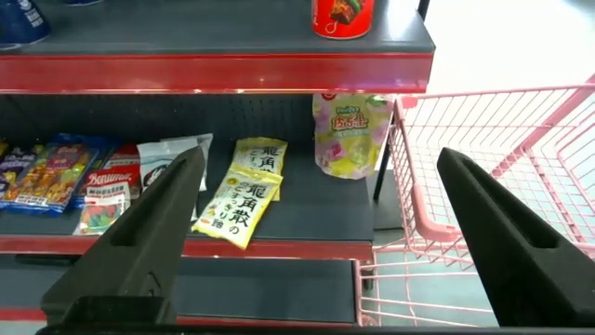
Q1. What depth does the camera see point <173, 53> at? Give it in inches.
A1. about 12.5 in

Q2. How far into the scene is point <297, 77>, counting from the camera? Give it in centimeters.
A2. about 32.0 cm

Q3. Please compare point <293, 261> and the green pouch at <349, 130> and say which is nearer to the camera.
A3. the green pouch at <349, 130>

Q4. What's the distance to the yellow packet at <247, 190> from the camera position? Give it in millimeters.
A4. about 688 mm

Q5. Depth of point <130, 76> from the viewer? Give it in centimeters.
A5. about 33.1 cm

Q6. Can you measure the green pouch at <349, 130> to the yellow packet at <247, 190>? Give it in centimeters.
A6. about 26.0 cm

